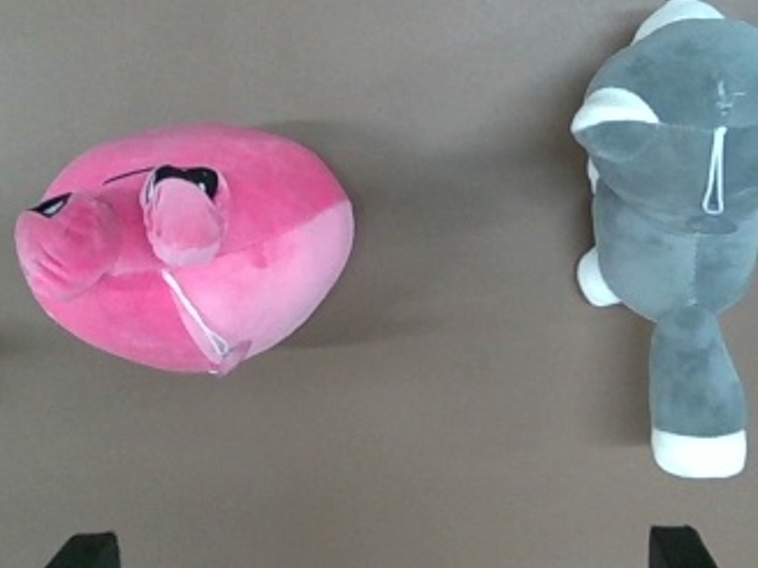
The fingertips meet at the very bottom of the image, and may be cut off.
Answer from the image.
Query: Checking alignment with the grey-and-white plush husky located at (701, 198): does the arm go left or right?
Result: right
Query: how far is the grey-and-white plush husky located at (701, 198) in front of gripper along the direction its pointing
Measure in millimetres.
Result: 296 mm
